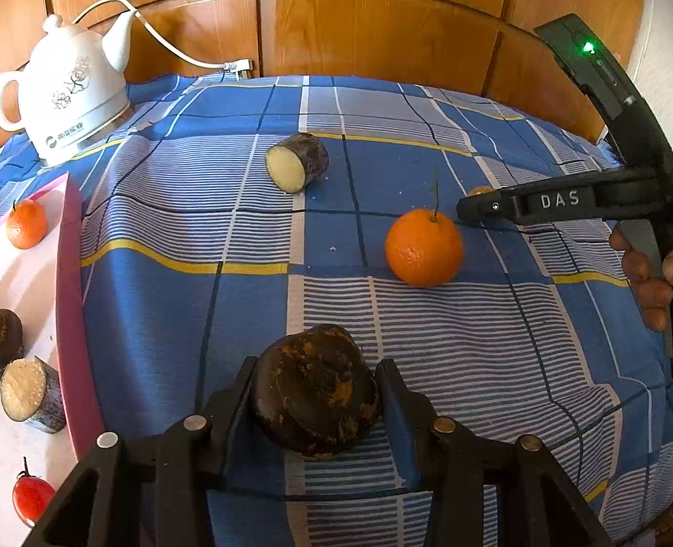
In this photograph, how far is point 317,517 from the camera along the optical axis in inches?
3.25

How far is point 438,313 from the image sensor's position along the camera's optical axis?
0.484ft

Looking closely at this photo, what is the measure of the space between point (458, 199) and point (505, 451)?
0.20 meters

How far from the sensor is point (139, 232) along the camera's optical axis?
0.14 metres

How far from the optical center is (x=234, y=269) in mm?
151

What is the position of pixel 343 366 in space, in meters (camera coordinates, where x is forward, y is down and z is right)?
(0.099, 0.031, 0.003)

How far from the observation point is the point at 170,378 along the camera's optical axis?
0.10m

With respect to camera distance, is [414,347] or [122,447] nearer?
[122,447]

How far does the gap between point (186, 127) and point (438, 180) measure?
0.24 meters

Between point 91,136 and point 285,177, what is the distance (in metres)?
0.28

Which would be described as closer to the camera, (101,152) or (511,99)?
(101,152)

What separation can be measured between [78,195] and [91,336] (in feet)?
0.45

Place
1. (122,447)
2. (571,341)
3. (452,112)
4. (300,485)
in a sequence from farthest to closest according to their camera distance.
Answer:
(452,112)
(571,341)
(300,485)
(122,447)

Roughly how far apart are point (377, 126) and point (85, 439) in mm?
322

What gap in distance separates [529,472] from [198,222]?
195mm

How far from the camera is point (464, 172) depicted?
24.5 centimetres

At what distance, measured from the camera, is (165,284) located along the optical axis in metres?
0.13

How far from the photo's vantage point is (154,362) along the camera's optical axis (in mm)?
98

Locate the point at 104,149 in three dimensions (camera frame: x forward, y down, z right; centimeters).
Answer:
(22.2, -13.3, -23.5)

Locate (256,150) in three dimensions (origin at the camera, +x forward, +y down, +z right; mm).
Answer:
(228, -103, -65)

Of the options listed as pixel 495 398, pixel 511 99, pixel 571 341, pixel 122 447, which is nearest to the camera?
pixel 122 447

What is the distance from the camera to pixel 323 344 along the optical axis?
0.10 metres
